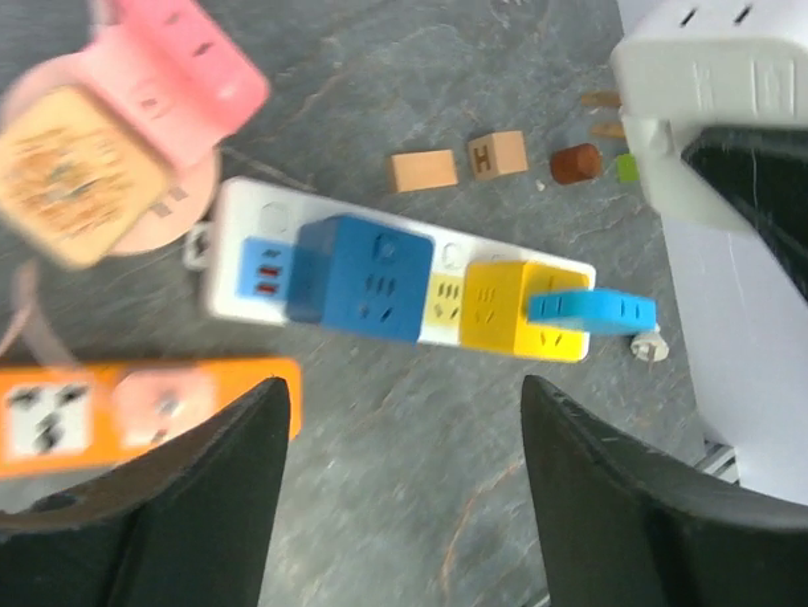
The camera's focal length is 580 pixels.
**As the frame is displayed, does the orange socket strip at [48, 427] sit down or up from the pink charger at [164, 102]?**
down

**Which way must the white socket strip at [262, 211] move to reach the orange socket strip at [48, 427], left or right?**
left

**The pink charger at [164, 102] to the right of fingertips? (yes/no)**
No

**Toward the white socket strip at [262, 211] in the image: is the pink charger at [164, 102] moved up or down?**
down

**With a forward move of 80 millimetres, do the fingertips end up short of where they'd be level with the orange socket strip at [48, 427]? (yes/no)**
No

